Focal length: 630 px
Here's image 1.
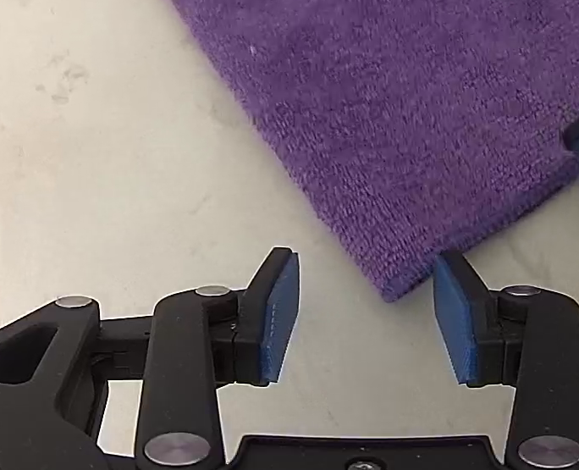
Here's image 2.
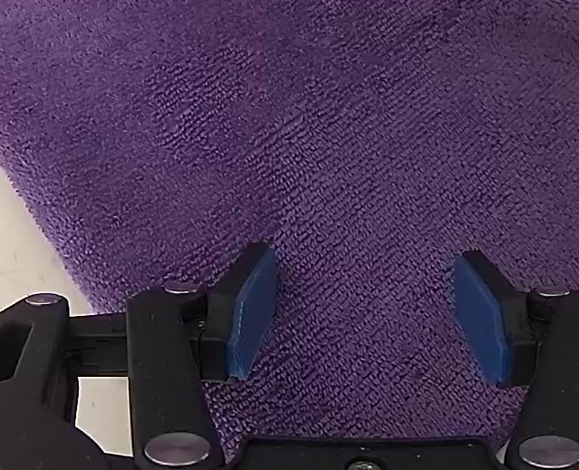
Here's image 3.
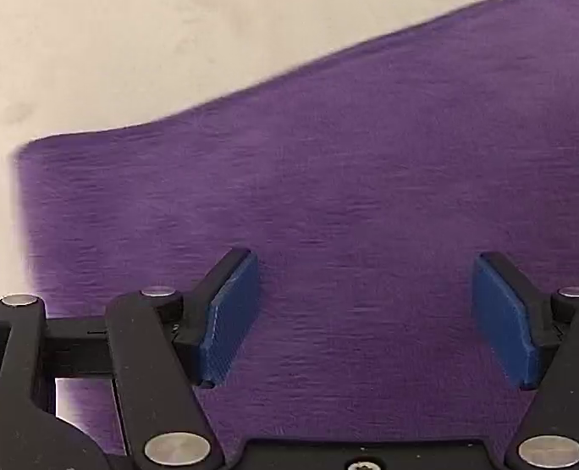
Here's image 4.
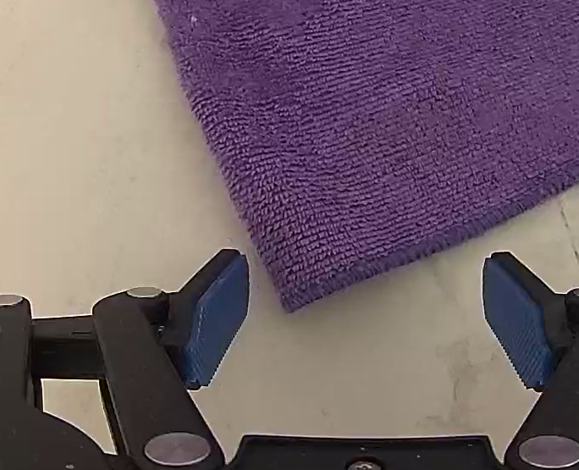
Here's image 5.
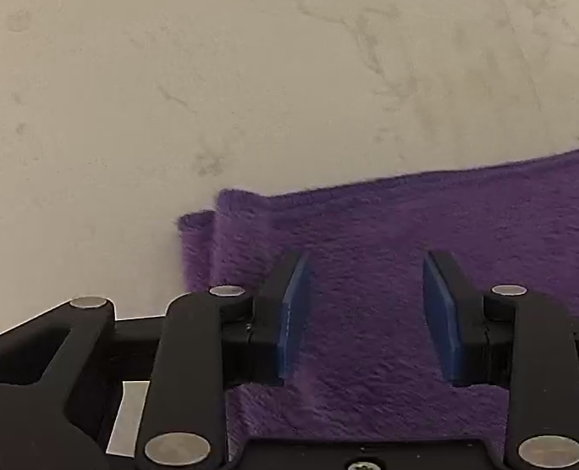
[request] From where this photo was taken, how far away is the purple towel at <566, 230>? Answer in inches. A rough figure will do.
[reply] 8
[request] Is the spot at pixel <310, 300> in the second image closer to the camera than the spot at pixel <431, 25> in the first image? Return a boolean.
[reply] True
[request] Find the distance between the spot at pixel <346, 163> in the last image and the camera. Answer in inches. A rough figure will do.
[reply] 8
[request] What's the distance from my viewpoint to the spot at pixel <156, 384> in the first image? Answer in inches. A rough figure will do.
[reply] 3
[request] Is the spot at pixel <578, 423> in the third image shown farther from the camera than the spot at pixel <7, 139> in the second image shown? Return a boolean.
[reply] False
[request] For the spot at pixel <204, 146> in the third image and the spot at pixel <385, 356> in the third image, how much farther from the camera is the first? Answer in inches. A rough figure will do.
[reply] 1
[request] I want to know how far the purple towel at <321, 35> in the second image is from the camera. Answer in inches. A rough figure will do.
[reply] 7
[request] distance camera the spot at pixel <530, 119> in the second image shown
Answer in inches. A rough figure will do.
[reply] 7
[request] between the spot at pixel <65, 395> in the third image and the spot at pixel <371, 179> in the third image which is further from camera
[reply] spot at pixel <371, 179> in the third image
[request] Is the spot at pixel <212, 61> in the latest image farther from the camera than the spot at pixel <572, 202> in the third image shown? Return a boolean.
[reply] True
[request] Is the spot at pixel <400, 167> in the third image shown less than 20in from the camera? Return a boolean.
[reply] True
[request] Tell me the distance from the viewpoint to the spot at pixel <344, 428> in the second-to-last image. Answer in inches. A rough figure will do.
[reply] 7
